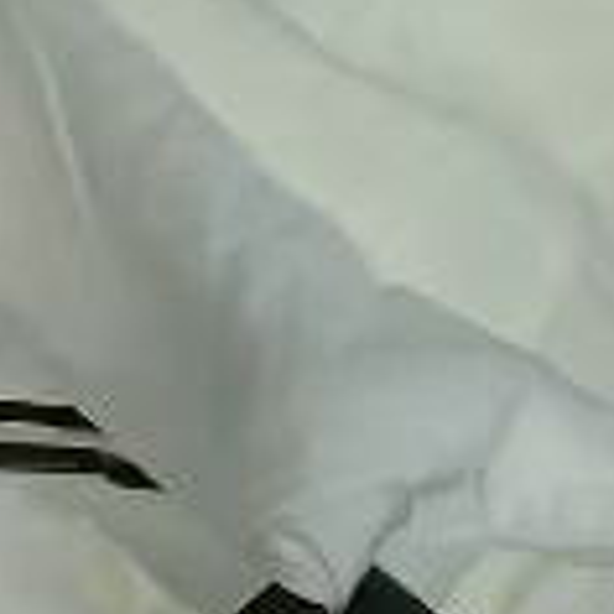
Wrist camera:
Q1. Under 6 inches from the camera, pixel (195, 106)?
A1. no

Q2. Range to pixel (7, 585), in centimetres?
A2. 41.7 centimetres

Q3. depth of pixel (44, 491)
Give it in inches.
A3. 15.9 inches

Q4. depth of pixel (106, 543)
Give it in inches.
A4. 16.0 inches

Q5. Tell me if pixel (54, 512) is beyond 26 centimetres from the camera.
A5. yes

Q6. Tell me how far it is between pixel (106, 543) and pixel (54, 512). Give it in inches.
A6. 0.8 inches

